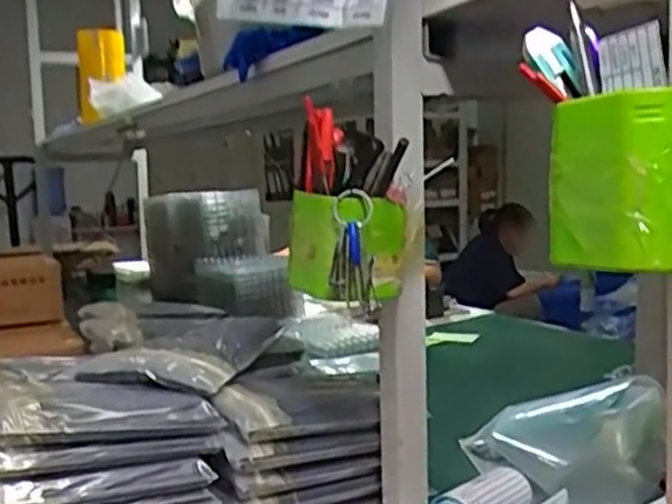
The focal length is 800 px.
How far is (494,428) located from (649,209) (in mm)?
603

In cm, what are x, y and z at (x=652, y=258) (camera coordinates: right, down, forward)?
(14.2, 0.3, 36.0)

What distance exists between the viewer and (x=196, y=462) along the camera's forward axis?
0.660 metres

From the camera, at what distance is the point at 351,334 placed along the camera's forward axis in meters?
1.675

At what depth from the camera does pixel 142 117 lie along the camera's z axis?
5.032 feet

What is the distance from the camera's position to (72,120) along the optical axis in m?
2.745

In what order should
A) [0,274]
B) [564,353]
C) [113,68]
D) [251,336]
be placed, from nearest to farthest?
[251,336]
[0,274]
[564,353]
[113,68]

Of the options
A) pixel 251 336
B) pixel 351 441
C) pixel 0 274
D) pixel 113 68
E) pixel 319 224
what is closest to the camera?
pixel 319 224

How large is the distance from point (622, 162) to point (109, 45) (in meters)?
1.805

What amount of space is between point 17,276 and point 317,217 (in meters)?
1.015

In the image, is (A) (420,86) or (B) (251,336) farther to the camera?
(B) (251,336)

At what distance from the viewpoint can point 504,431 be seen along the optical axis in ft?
2.965

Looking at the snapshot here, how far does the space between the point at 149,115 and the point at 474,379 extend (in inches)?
33.13

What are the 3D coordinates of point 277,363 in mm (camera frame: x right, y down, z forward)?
(-62, 117, 834)

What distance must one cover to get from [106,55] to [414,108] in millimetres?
1514

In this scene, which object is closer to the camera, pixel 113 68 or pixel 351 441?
pixel 351 441

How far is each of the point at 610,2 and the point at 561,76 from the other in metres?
0.216

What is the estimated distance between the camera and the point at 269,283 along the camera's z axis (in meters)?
1.971

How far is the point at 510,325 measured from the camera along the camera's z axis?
1685 mm

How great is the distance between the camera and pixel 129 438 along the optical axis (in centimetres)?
64.2

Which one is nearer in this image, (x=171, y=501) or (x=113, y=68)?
(x=171, y=501)

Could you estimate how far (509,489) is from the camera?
29.45 inches

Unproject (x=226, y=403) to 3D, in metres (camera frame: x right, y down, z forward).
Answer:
(-0.096, 0.133, 0.698)
